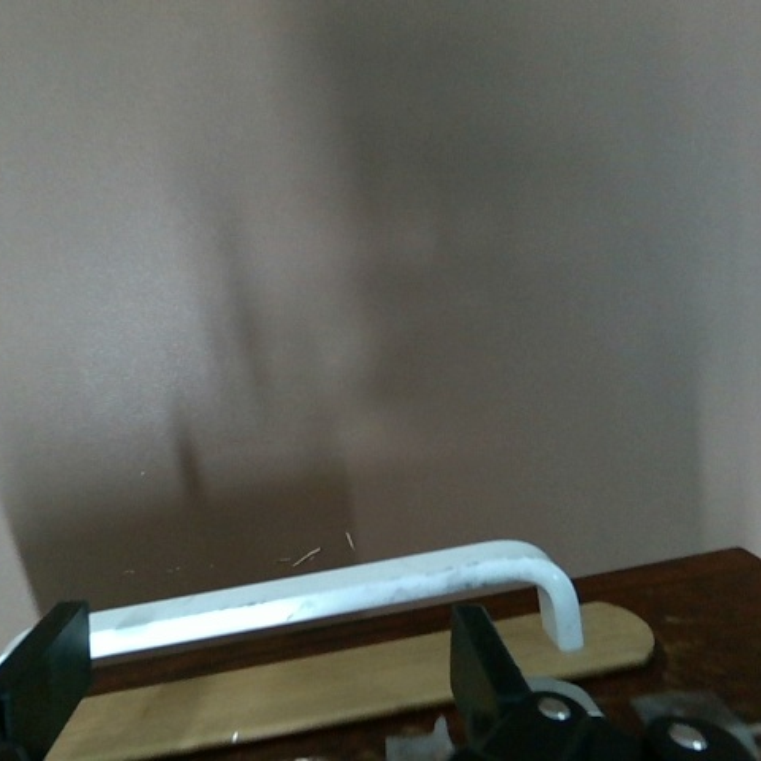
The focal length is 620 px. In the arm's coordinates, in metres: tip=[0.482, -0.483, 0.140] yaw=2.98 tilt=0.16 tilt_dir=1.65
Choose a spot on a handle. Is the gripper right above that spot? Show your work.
Handle: at (322, 596)
Going straight down, the gripper lands at: (272, 615)
Error right in the picture ≈ 0.014 m
Error up in the picture ≈ 0.004 m
Picture right, in the arm's axes = (cos(yaw), sin(yaw)) = (cos(2.98), sin(2.98)) = (-0.987, 0.161)
Picture up, in the arm's axes = (-sin(yaw), cos(yaw)) = (-0.161, -0.987)
Move = error right · picture right + error up · picture up = 0.014 · (-0.987, 0.161) + 0.004 · (-0.161, -0.987) = (-0.014, -0.002) m
Target = tip + move = (0.482, -0.483) + (-0.014, -0.002) = (0.468, -0.485) m
Length of the move = √((-0.014)² + (-0.002)²) = 0.014 m
Lined up (within 0.02 m)? 0.014 < 0.02, so yes
